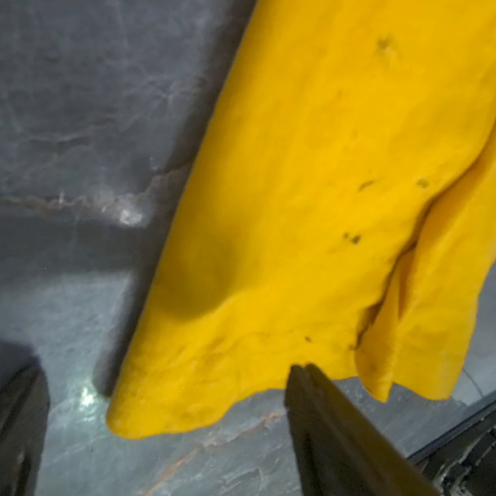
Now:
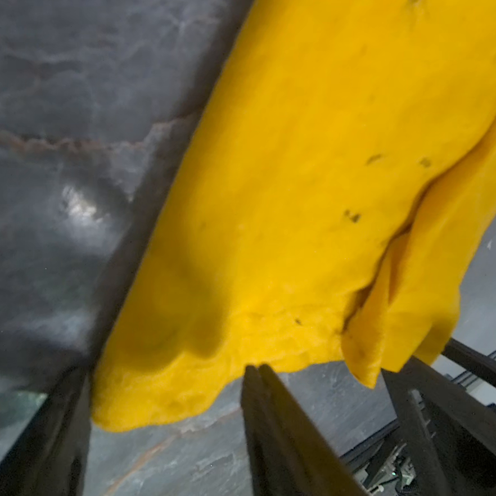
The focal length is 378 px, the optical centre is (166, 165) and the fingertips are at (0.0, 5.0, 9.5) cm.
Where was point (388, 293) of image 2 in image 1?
[398, 309]
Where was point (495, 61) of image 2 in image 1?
[482, 84]
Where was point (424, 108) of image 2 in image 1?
[412, 135]
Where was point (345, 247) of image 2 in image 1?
[349, 267]
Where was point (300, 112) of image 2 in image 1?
[283, 154]
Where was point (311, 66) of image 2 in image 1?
[284, 116]
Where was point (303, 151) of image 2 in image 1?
[292, 186]
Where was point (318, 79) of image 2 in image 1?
[292, 126]
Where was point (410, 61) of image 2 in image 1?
[389, 96]
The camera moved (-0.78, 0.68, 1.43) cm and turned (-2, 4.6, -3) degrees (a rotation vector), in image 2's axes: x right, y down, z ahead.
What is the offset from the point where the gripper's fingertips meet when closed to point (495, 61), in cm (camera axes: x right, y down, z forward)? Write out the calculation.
Match in image 1: (482, 84)
Lens distortion: small
With the camera's turn undone = (482, 84) rotated by (2, -4.6, 3) degrees = (439, 91)
Shift in x = 439 - 495 = -56 px
Pixels from centre = 439 - 166 = 273 px
Depth = (focal length × move right - pixels from centre × move ahead) / shift = (378 × (-0.78) - 273 × 1.43) / (-56) = (-294.84 - 390.39) / (-56) = -685.23 / (-56) = 12.2 cm
Right of the camera ≈ 10.7 cm
Down from the camera ≈ -3.2 cm
From the fingertips = (right, down, depth) - fingertips = (10.7, -3.2, 12.2) - (0.0, 5.0, 9.5) = (10.7, -8.2, 2.7) cm
Between the fingers? no
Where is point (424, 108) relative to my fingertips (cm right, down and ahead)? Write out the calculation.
Match in image 1: (412, 135)
Lens distortion: small
With the camera's turn undone = (412, 135) rotated by (2, -4.6, 3) degrees = (373, 135)
Shift in x = 373 - 424 = -51 px
Pixels from centre = 373 - 166 = 207 px
Depth = (focal length × move right - pixels from centre × move ahead) / shift = (378 × (-0.78) - 207 × 1.43) / (-51) = (-294.84 - 296.01) / (-51) = -590.85 / (-51) = 11.6 cm
Right of the camera ≈ 7.9 cm
Down from the camera ≈ -1.6 cm
From the fingertips = (right, down, depth) - fingertips = (7.9, -1.6, 11.6) - (0.0, 5.0, 9.5) = (7.9, -6.6, 2.1) cm
Between the fingers? no
